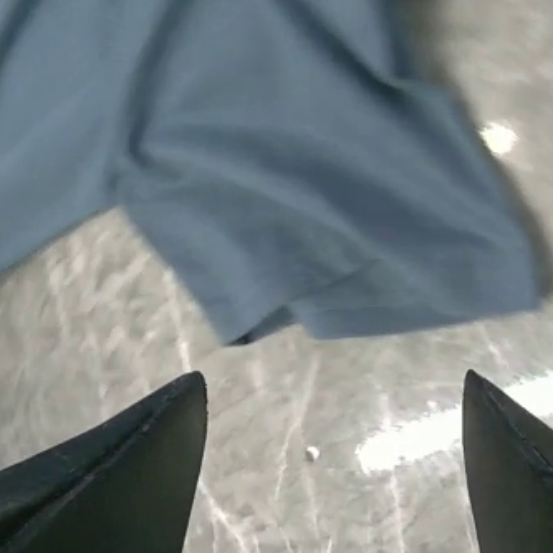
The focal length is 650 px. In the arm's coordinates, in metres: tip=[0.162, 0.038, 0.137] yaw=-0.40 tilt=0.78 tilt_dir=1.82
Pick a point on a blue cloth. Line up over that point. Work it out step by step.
Blue cloth: pixel (27, 72)
Going straight down, the gripper lands at: (516, 275)
Offset right in the picture ≈ -0.294 m
Offset up in the picture ≈ 0.089 m
Picture right, in the arm's axes = (cos(yaw), sin(yaw)) = (cos(-0.40), sin(-0.40)) = (0.921, -0.389)
Picture up, in the arm's axes = (-sin(yaw), cos(yaw)) = (0.389, 0.921)
Move = offset right · picture right + offset up · picture up = -0.294 · (0.921, -0.389) + 0.089 · (0.389, 0.921) = (-0.236, 0.196) m
Goal = tip + move = (0.162, 0.038) + (-0.236, 0.196) = (-0.074, 0.234) m
Distance to move = √((-0.236)² + 0.196²) = 0.307 m
Lined up already (within 0.02 m)? 0.307 ≥ 0.02, so no
